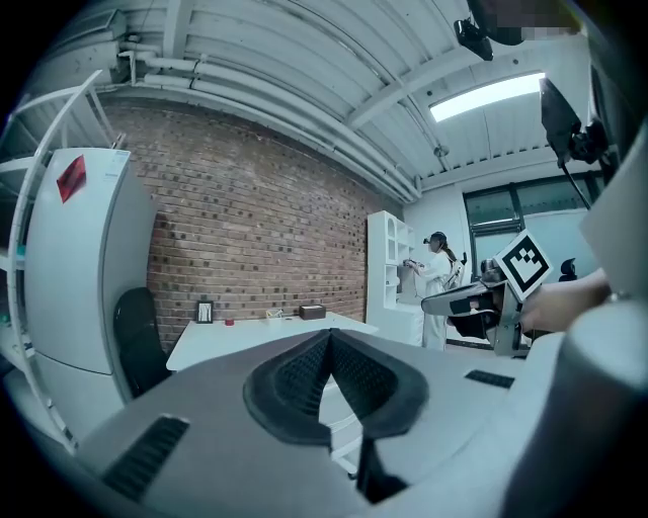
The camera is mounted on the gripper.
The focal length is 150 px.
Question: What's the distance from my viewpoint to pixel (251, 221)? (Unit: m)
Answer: 1.104m.

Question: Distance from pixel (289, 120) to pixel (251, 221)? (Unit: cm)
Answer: 99.7cm.

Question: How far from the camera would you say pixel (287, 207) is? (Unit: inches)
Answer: 51.1in.

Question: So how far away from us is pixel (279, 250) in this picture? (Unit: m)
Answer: 1.239m.

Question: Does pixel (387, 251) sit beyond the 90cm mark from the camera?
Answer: Yes.

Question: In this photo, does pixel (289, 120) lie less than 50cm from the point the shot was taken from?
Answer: No.

